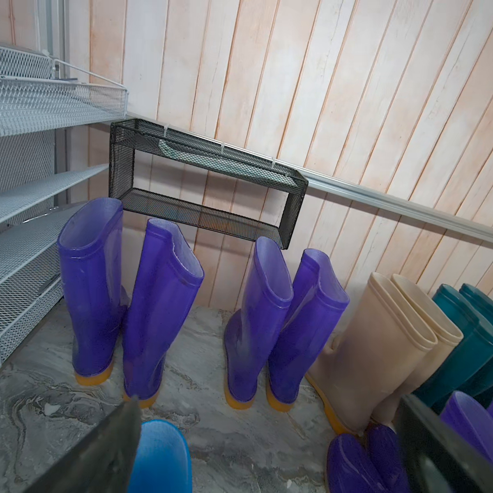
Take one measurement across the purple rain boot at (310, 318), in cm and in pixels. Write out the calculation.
Physical size ≈ 28.1 cm
Edges: (279, 411), (330, 263)
Size in the image = √((330 − 279)² + (411 − 263)²) = 157 px
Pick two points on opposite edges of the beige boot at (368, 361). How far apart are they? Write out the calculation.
Physical size ≈ 12.8 cm
Edges: (339, 336), (398, 386)
Size in the image = √((398 − 339)² + (386 − 336)²) = 77 px
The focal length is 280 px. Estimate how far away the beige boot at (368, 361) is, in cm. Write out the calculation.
Depth = focal length × physical size ÷ size in the image = 280 × 12.8 ÷ 77 = 46.5 cm
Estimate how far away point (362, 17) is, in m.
0.51
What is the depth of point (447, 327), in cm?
42.8
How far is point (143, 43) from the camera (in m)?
0.49
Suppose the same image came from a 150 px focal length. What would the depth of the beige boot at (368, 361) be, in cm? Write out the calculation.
Depth = focal length × physical size ÷ size in the image = 150 × 12.8 ÷ 77 = 24.9 cm
